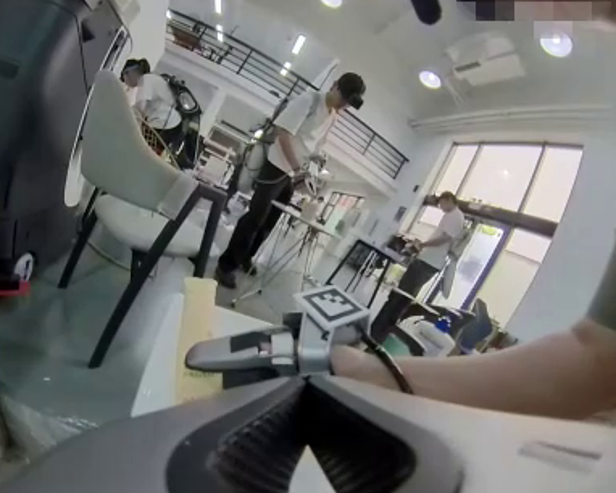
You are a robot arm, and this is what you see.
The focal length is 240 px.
Prompt: Kindly provide the distance between pixel column 478, row 276 and the board at column 199, row 305. Use metres. No need to be exact. Number only.
Response: 4.8

Prompt: Kindly provide the distance between pixel column 108, row 310 and pixel column 202, row 70. Use metres. No need to be exact. Number only.
Response: 5.6

Prompt: Kindly provide the distance between pixel column 334, row 216 and pixel column 458, row 290. Use metres. No need to be exact. Number only.
Response: 3.4

Prompt: Kindly provide the distance between pixel column 391, row 226 and pixel column 444, row 178. Use metres. No need to be exact. Number only.
Response: 1.8

Prompt: How much extra distance from the camera does pixel column 444, row 178 have compared with the board at column 199, row 305? Use metres. No need to be exact. Number only.
Response: 5.1

Prompt: What depth would a depth sensor at the camera report for pixel column 478, row 276? Use metres. No need to be exact. Number only.
Response: 3.9

